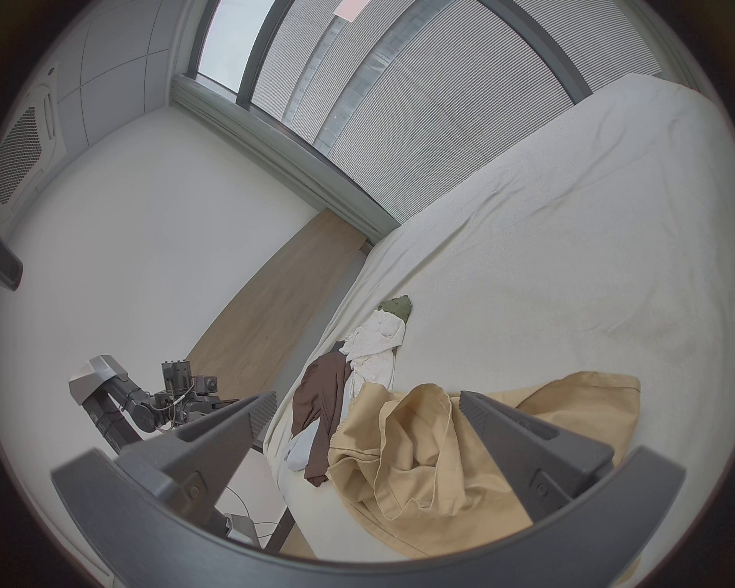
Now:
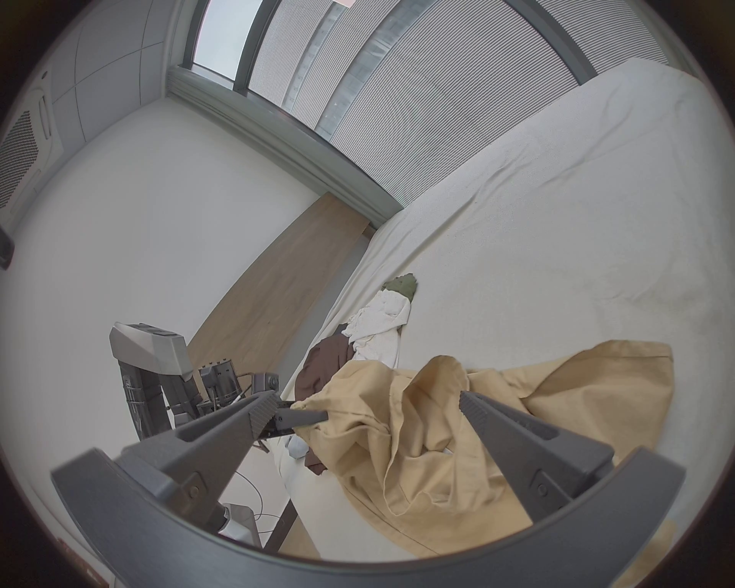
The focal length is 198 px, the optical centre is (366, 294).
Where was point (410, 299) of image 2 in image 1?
[405, 321]
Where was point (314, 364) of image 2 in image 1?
[312, 380]
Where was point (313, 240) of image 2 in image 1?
[311, 255]
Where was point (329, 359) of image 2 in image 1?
[326, 376]
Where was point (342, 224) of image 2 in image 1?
[340, 240]
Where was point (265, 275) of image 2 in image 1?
[264, 290]
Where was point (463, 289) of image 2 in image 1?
[454, 315]
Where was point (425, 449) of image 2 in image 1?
[416, 463]
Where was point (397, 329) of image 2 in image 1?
[393, 350]
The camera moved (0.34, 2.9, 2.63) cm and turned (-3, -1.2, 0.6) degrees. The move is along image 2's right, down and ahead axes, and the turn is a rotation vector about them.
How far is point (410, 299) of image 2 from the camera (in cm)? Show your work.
Match in image 1: (405, 321)
Lens distortion: small
With the camera's turn undone = (405, 321) rotated by (3, 1.2, -0.6) degrees = (409, 310)
Shift in y = 310 - 299 = 11 px
Pixels from centre = 310 - 294 = 16 px
Depth = (focal length * move down - pixels from centre * move ahead) / shift = (198 * 2.9 - 16 * 2.63) / 11 = (574.2 - 42.08) / 11 = 532.12 / 11 = 48.4 cm
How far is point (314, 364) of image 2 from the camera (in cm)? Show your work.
Match in image 1: (312, 380)
Lens distortion: small
With the camera's turn undone = (312, 380) rotated by (3, 1.2, -0.6) degrees = (318, 368)
Shift in x = 318 - 314 = 4 px, too small to triangulate
Depth by eye: about 60.7 cm
